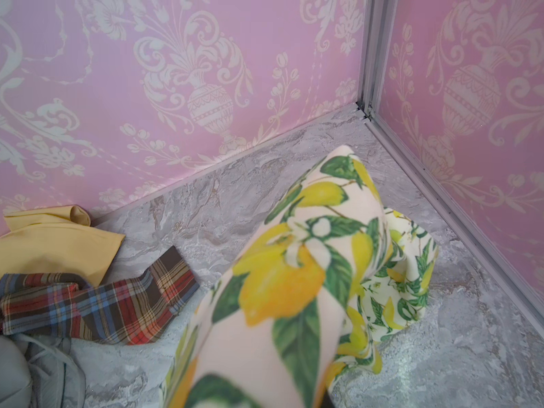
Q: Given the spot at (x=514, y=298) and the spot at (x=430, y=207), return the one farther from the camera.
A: the spot at (x=430, y=207)
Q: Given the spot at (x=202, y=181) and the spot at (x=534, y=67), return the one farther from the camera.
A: the spot at (x=202, y=181)
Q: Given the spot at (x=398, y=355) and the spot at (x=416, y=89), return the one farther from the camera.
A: the spot at (x=416, y=89)
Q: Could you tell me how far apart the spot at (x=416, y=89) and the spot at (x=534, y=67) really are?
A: approximately 17.6 cm
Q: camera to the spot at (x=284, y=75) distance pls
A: approximately 42.5 cm
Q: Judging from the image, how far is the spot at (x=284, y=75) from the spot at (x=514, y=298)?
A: approximately 46.8 cm
